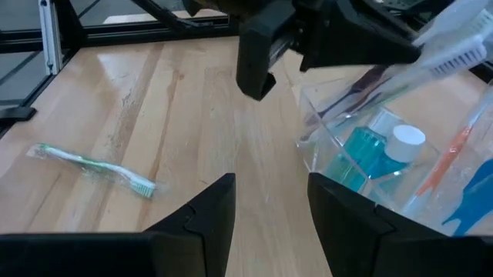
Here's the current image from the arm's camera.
Distance between end-effector fingertips and the wrapped toothbrush near x=451, y=52? Answer: 0.151 meters
Distance between end-effector fingertips and the teal bottle near x=362, y=150? Answer: 0.144 meters
